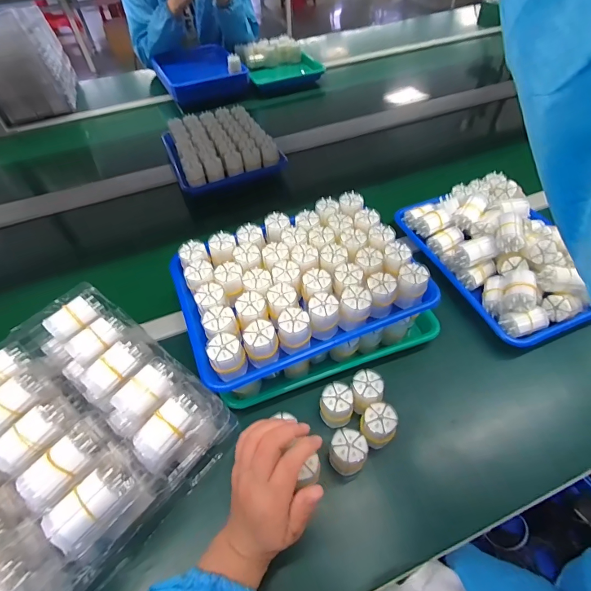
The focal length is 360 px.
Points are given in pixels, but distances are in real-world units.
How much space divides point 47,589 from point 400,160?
33.98 inches

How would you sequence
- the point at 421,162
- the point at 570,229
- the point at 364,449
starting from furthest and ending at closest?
the point at 421,162 > the point at 364,449 > the point at 570,229

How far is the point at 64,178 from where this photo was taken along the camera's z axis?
128.1 centimetres

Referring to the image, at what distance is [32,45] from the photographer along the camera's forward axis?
3.372ft

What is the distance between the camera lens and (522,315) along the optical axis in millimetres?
521

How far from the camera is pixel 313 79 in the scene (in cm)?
124.4

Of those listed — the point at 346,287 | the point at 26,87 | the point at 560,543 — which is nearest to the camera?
the point at 346,287

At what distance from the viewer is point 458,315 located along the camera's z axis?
1.941ft

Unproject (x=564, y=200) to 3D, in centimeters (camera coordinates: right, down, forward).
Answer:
(16.3, -5.8, 21.9)

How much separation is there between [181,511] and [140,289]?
1.600ft

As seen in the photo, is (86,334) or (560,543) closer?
(86,334)

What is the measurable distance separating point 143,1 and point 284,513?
5.270 feet

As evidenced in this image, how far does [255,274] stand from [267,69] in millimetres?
1214

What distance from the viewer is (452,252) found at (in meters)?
0.596

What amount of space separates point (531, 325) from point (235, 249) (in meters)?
0.435

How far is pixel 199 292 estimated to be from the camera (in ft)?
1.512

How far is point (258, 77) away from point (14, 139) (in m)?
0.861

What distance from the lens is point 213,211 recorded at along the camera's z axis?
862 millimetres

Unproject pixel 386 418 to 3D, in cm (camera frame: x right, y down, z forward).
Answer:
(10.7, 14.4, 42.2)

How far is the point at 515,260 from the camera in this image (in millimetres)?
548

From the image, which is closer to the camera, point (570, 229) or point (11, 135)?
point (570, 229)

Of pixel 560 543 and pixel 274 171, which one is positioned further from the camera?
pixel 274 171

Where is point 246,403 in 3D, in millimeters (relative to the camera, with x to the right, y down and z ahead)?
(-65, 144, 482)
